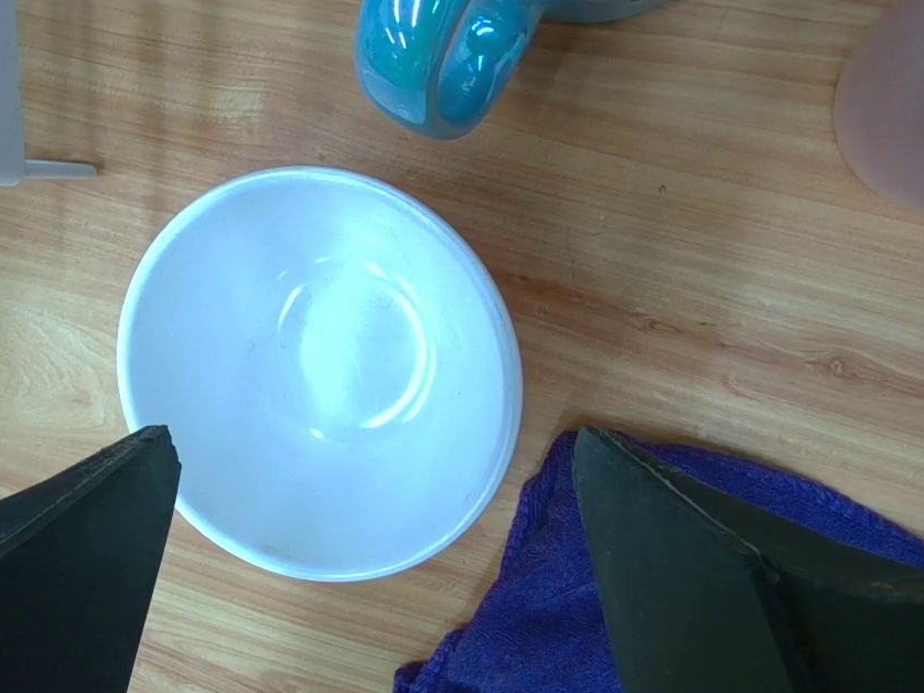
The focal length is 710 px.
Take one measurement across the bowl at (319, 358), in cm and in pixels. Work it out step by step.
Real size: about 11.6 cm
Edges: (216, 187), (428, 558)
Size in pixels = sqrt((428 - 216)^2 + (558 - 187)^2) = 427 px
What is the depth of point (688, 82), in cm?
20.5
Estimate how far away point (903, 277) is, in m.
0.20
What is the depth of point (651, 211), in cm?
21.6
